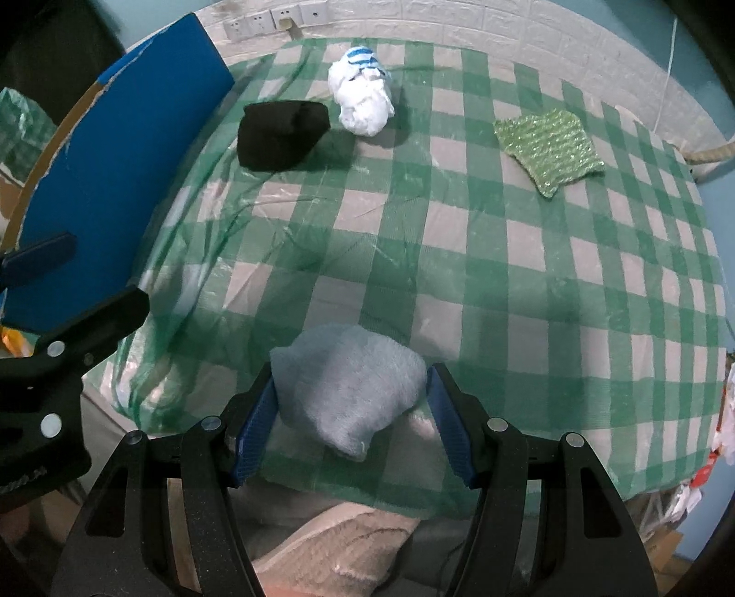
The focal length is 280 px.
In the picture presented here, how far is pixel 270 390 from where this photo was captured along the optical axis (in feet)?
0.323

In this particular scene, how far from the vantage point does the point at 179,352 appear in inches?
6.04

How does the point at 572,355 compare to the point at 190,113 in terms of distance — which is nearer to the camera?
the point at 572,355

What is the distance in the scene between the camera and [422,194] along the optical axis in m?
0.183

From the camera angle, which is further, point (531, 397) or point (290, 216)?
point (290, 216)

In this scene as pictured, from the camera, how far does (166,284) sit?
0.164m

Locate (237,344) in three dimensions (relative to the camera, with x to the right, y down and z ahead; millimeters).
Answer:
(-70, 28, 156)

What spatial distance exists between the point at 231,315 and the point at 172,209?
10.1 cm

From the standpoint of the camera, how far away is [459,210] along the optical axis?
178mm

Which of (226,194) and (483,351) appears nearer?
(483,351)

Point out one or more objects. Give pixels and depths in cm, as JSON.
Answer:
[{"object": "light blue fuzzy cloth", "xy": [348, 391], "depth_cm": 10.1}, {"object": "green checked table", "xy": [505, 275], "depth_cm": 16.3}, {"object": "green textured cloth", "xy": [549, 147], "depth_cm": 17.0}, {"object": "black cloth", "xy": [282, 133], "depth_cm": 14.6}]

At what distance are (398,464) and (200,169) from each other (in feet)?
0.786

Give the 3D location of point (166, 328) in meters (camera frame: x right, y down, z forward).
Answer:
(-0.124, 0.020, 0.156)

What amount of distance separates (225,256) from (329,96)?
17.0cm

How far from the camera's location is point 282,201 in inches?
7.27

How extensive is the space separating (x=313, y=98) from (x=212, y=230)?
0.149m

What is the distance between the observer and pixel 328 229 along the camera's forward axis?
179 mm

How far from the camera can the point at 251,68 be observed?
0.234m
